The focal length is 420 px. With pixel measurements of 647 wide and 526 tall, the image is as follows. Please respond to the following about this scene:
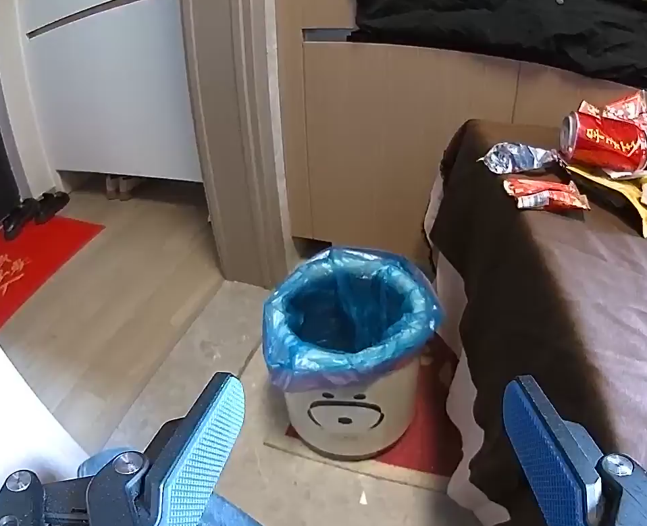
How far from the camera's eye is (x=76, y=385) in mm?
825

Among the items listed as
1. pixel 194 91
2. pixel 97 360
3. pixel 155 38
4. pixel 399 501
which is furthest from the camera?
pixel 155 38

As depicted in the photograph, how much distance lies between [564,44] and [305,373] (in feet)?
2.272

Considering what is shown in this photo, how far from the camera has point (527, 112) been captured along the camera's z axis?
69.3 cm

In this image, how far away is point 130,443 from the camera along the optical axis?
71.3 centimetres

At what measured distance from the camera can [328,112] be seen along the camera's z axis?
0.858 meters

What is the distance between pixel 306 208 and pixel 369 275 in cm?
42.0

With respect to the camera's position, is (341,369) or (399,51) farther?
(399,51)

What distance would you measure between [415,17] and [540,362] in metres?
0.651

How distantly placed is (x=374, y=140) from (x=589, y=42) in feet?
1.599

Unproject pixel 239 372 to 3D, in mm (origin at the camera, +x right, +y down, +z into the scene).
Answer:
(-182, 231, 854)

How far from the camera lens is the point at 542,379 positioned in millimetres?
289

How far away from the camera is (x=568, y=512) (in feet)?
0.201

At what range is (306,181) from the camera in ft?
3.240

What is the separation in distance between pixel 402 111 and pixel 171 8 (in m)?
0.736

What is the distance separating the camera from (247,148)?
838 mm

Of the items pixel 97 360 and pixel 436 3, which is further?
pixel 97 360

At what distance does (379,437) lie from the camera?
64.6 cm

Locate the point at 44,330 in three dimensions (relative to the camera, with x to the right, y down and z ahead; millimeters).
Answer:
(-791, 183, 966)

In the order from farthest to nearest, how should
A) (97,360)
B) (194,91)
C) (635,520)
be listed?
(97,360)
(194,91)
(635,520)

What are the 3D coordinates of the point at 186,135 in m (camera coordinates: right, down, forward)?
(-0.433, -0.391, 1.200)

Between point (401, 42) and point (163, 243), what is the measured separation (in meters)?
0.927

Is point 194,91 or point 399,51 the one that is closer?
point 399,51
